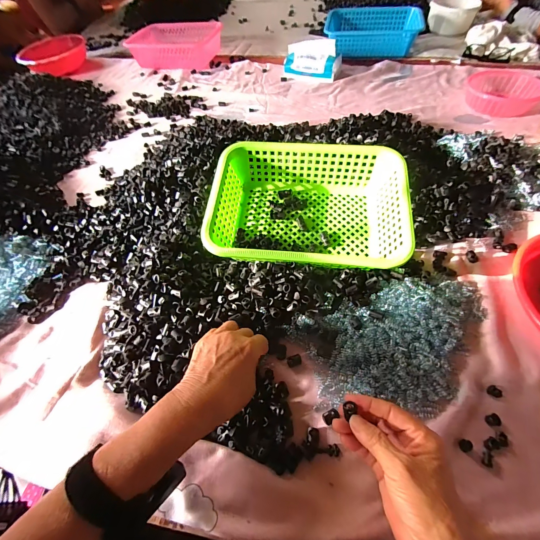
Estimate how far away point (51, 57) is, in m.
1.006
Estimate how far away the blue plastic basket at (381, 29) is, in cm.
93.7
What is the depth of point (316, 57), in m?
0.801
